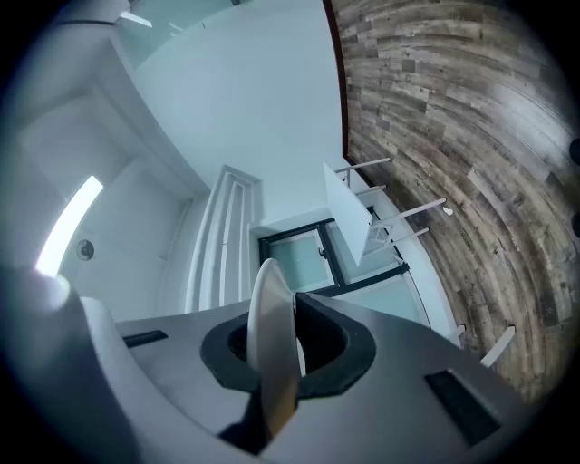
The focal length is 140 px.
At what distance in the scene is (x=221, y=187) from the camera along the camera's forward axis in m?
1.77

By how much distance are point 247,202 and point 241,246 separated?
751mm

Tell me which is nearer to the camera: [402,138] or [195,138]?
[402,138]

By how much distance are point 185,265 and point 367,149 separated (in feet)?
9.18

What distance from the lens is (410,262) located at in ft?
3.93

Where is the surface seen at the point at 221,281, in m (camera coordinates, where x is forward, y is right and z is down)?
(1.241, -0.709, 0.527)

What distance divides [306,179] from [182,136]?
72.17 inches

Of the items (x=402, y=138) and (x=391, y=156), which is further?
(x=391, y=156)

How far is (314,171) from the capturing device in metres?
1.98

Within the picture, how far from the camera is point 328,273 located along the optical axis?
151.3 cm

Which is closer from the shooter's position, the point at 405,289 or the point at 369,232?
the point at 369,232

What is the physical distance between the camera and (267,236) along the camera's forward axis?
1869mm

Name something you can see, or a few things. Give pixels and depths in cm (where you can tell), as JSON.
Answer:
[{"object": "table", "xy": [351, 215], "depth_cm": 92.3}, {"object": "plate", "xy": [269, 349]}]

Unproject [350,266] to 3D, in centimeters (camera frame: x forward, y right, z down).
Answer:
(149.4, 67.8, 44.0)

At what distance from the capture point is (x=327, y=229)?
1805 mm

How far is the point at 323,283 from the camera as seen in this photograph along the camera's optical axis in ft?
4.83

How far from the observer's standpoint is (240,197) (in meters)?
2.09

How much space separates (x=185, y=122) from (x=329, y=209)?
2134 millimetres
